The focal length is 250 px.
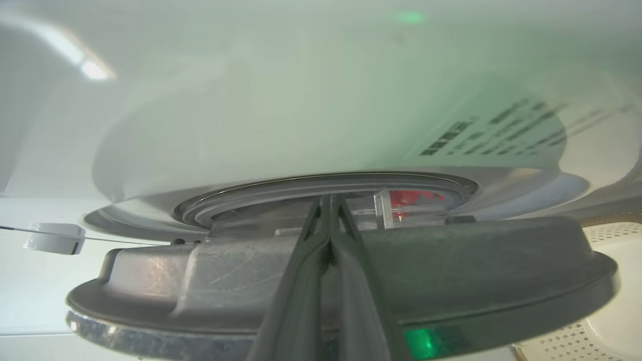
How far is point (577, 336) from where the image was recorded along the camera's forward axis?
37.5 centimetres
